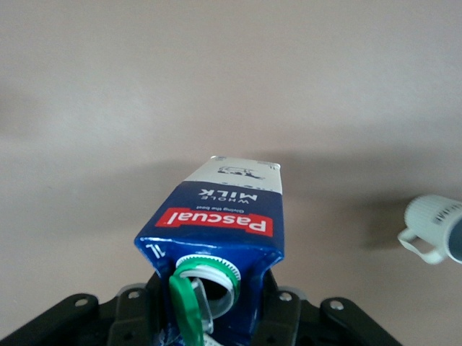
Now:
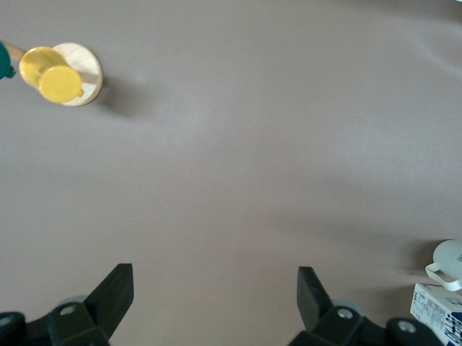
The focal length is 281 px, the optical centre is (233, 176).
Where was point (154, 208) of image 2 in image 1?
[47, 245]
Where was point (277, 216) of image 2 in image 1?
hidden
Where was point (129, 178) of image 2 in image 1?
[3, 215]
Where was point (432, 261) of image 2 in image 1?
[405, 226]
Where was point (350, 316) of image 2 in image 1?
on the gripper
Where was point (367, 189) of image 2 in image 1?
[306, 156]
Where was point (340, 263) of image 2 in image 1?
[295, 255]
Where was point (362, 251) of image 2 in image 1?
[318, 234]
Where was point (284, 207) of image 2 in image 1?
hidden
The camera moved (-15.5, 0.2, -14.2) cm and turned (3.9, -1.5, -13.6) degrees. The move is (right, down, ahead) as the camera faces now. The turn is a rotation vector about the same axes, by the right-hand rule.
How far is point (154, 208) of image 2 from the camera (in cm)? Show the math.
Same point in image 1: (47, 245)
Lens distortion: small
Without the rotation = (47, 245) rotated by (-3.9, 1.5, 13.6) degrees = (42, 219)
Parallax in x = 42 - 154 = -112 px
Pixels from centre = 42 - 233 = -191 px
Depth = (focal length * move right - pixels from centre * move ahead) / parallax = (281 * (-15.5) - (-191) * (-14.2)) / (-112) = (-4355.5 - 2712.2) / (-112) = -7067.7 / (-112) = 63.1 cm
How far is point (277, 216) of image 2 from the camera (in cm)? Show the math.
Same point in image 1: hidden, so can't triangulate
Depth: about 61.4 cm
